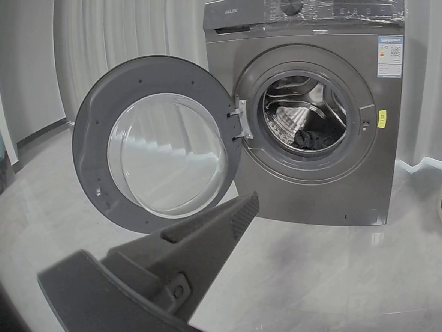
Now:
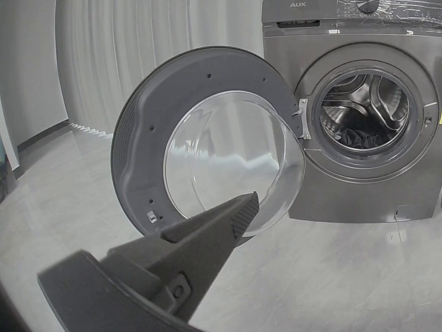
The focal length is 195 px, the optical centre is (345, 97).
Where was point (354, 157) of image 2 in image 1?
[298, 158]
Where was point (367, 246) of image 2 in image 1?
[313, 247]
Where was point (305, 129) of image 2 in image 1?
[246, 128]
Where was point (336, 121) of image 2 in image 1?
[296, 122]
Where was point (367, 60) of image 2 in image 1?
[296, 61]
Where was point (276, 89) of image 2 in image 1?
[208, 91]
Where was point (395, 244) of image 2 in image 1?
[343, 247]
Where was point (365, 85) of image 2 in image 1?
[319, 86]
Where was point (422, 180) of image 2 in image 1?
[367, 185]
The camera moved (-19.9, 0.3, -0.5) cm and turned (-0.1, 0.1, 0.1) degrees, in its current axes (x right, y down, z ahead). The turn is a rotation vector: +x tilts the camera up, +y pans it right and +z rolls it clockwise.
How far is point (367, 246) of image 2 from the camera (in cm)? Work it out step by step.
Same point in image 1: (313, 247)
Lens distortion: too large to triangulate
Depth ≈ 61.0 cm
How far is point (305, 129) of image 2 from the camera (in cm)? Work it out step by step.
Same point in image 1: (246, 128)
Lens distortion: too large to triangulate
Depth ≈ 59.7 cm
